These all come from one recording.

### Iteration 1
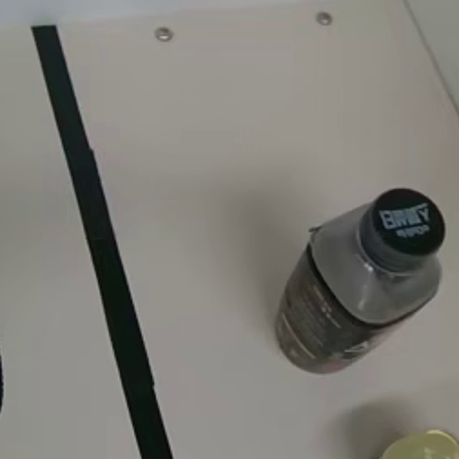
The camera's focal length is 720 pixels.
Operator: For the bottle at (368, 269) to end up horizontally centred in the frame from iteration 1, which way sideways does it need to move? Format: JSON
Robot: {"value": "left"}
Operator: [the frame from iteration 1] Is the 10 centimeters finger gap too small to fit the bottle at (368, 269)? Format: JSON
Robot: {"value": false}

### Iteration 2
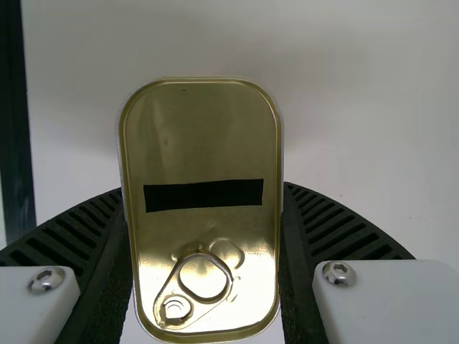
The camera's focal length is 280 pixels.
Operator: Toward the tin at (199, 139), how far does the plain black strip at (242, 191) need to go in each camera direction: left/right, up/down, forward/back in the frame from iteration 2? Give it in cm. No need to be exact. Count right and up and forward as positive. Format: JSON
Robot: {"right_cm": -1, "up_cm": 2, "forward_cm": 0}
